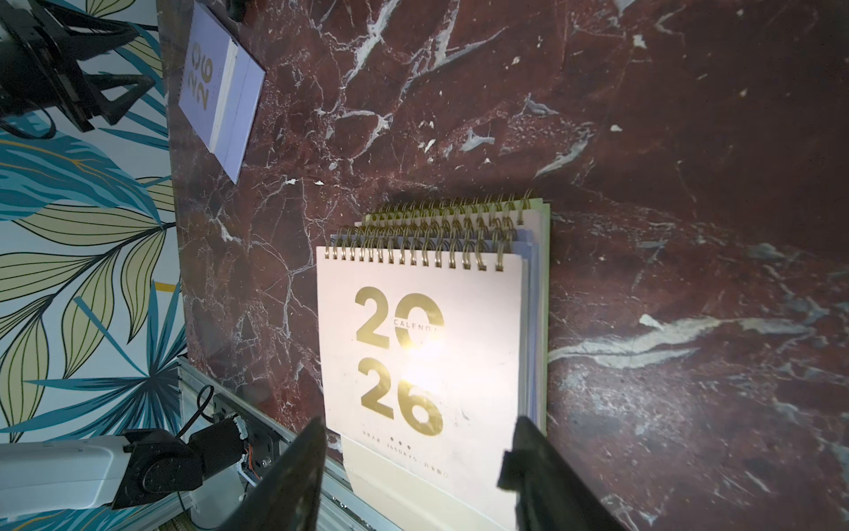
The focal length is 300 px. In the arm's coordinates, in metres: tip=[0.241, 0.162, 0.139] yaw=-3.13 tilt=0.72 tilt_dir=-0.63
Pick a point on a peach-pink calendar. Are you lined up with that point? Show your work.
Peach-pink calendar: at (423, 350)
Going straight down, the gripper lands at: (495, 364)
Offset right in the image ≈ -0.043 m
Offset up in the image ≈ -0.002 m
Image right, in the arm's axes = (cos(yaw), sin(yaw)) = (cos(-3.13), sin(-3.13)) = (-1.000, -0.012)
Image up, in the arm's axes = (-sin(yaw), cos(yaw)) = (0.012, -1.000)
Move = offset right · image right + offset up · image up = -0.043 · (-1.000, -0.012) + (-0.002) · (0.012, -1.000) = (0.043, 0.003) m
Target = tip + move = (0.241, 0.162) + (0.043, 0.003) = (0.284, 0.165) m
Length of the move = √(0.043² + 0.003²) = 0.043 m
Lined up (within 0.02 m)? 0.043 ≥ 0.02, so no
